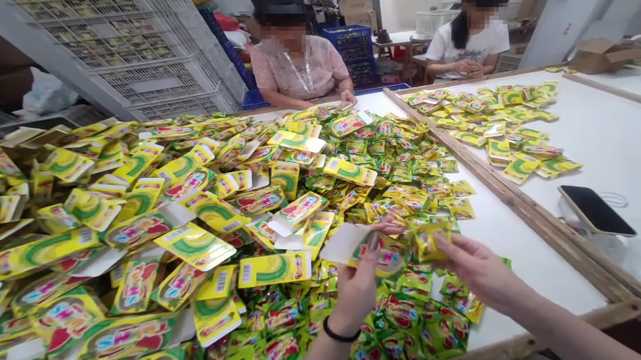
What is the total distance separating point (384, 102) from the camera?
3.227ft

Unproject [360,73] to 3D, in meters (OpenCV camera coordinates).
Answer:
(0.516, -1.844, 2.690)

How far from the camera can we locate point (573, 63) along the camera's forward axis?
34.28 inches

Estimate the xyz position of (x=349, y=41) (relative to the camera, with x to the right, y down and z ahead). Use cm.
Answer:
(31.1, -207.5, 228.7)

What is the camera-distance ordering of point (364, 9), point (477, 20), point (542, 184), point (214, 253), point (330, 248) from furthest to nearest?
point (364, 9) → point (477, 20) → point (542, 184) → point (214, 253) → point (330, 248)

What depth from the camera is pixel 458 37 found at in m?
0.949

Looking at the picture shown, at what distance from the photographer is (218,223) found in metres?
0.480

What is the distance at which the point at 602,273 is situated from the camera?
0.316m

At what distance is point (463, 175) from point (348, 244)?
480mm

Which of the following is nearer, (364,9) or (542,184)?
(542,184)

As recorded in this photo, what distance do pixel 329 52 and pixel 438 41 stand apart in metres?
0.614

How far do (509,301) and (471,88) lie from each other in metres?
1.173

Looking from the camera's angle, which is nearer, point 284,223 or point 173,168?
point 284,223

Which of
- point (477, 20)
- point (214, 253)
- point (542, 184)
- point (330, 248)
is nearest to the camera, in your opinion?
point (330, 248)

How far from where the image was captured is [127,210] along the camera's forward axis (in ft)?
1.709

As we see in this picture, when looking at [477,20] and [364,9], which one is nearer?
[477,20]

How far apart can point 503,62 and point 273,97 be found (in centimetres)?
339.3

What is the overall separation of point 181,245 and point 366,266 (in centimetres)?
33.8

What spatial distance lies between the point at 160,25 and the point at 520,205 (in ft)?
7.035

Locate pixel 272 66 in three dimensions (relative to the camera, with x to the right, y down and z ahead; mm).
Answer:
(-213, -686, 1015)

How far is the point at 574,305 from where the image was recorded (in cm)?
32.6

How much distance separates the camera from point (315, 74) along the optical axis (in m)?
1.041

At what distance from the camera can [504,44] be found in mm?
945
